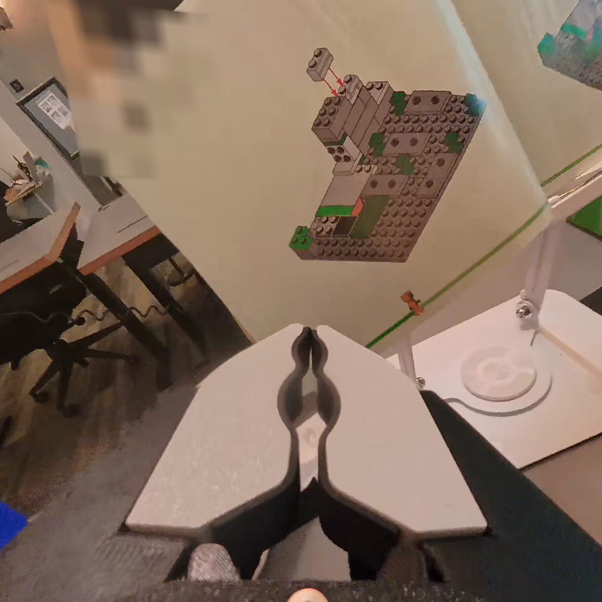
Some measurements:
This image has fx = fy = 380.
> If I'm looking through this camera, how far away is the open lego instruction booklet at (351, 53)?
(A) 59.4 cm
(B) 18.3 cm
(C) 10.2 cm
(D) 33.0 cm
B
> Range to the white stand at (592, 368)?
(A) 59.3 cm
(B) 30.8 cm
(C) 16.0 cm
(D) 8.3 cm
B
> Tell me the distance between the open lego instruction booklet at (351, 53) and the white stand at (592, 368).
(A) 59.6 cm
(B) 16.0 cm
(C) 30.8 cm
C
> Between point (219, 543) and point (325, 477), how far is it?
2.2 cm.
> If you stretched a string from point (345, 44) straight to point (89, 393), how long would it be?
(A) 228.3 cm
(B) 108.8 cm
A
